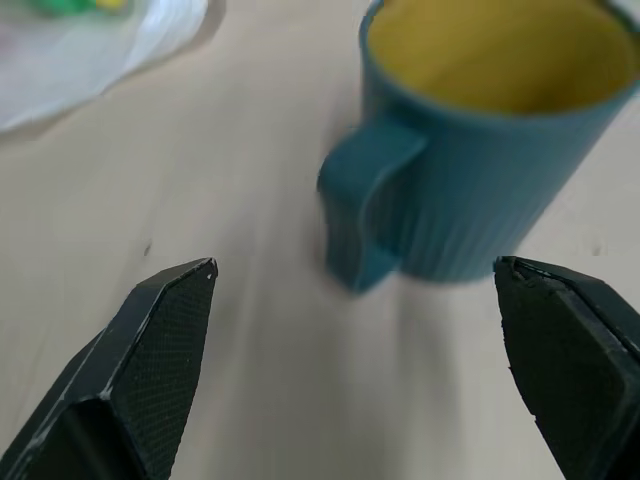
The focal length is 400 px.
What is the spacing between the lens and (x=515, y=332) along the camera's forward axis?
0.283ft

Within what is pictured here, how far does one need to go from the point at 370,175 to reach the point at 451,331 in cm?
7.9

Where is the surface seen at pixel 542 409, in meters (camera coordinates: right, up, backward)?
(0.044, -0.033, -0.076)

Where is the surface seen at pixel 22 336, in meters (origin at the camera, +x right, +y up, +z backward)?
(-0.120, -0.040, -0.160)

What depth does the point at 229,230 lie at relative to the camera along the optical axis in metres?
0.180

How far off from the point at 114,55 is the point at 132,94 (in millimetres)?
25

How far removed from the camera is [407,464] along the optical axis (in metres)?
0.127

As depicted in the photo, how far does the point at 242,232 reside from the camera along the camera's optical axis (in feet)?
0.590

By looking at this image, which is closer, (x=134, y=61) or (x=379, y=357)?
(x=379, y=357)

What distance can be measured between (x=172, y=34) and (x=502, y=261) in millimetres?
250

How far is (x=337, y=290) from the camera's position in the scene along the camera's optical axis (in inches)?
6.36

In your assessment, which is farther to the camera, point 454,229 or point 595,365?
point 454,229

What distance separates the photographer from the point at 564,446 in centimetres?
6.9

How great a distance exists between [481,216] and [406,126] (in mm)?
40

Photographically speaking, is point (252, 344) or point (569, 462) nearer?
point (569, 462)

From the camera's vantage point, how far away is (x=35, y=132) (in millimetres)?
226

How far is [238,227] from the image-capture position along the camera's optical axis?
0.181m
